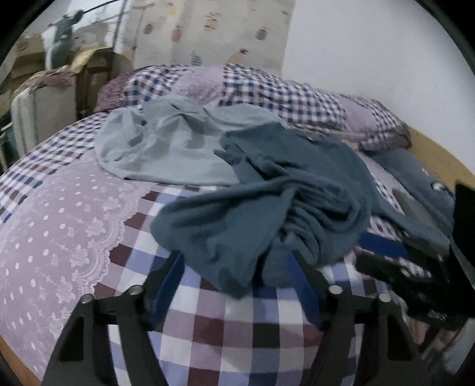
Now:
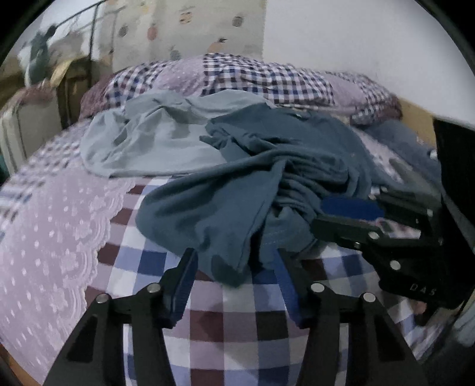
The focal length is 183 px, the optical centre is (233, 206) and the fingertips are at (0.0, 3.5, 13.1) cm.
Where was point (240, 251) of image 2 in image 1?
[247, 267]
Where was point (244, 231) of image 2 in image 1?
[252, 251]
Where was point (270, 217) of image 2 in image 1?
[276, 240]
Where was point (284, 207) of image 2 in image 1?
[289, 232]
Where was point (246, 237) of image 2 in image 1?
[253, 256]
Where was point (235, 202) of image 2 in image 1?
[245, 224]
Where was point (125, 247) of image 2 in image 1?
[137, 251]
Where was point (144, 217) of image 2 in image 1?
[160, 226]
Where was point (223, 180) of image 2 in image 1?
[236, 201]
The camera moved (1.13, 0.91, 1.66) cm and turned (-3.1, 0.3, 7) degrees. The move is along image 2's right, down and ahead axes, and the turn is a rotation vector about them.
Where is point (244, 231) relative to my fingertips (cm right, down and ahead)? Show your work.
Match in image 1: (252, 251)
Lens distortion: small
Corrected for the turn = (252, 251) rotated by (3.1, -0.3, -7) degrees = (256, 238)
Parallax in x = 256 − 244 = 12 px
Pixels from centre = 256 − 233 = 23 px
Depth = (focal length × move right − pixels from centre × move ahead) ÷ parallax = (183 × 1.13 − 23 × 1.66) ÷ 12 = (206.79 − 38.18) ÷ 12 = 168.61 ÷ 12 = 14.1 cm
Right of the camera = (x − centre x) × depth ÷ focal length = (244 − 233) × 14.1 ÷ 183 = 0.8 cm
Down from the camera = (y − centre y) × depth ÷ focal length = (231 − 206) × 14.1 ÷ 183 = 1.9 cm
From the fingertips = (right, down, depth) − fingertips = (0.8, 1.9, 14.1) − (0.0, 3.5, 13.1) = (0.8, -1.6, 1.0) cm
Between the fingers? maybe
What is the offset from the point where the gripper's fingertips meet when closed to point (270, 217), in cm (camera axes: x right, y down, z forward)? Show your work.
Match in image 1: (276, 240)
Lens distortion: small
Corrected for the turn = (276, 240) rotated by (3.1, -0.3, -7) degrees = (278, 224)
Parallax in x = 278 − 270 = 8 px, too small to triangulate
Depth by eye ≈ 13.9 cm
Right of the camera = (x − centre x) × depth ÷ focal length = (270 − 233) × 13.9 ÷ 183 = 2.8 cm
Down from the camera = (y − centre y) × depth ÷ focal length = (217 − 206) × 13.9 ÷ 183 = 0.8 cm
From the fingertips = (right, down, depth) − fingertips = (2.8, 0.8, 13.9) − (0.0, 3.5, 13.1) = (2.8, -2.7, 0.8) cm
Between the fingers? no
